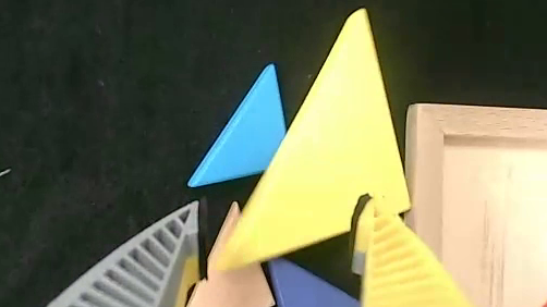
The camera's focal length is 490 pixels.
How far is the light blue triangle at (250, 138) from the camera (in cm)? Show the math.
True span ~ 1.8 cm
Opposite edges: (227, 123), (273, 154)
Span in the image = sqrt((273 - 227)**2 + (154 - 123)**2) = 55 px
Distance = focal length * true span / span in the image = 490 * 1.8 / 55 = 16.0 cm
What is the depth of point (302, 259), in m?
0.164
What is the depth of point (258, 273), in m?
0.160
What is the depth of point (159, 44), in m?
0.162
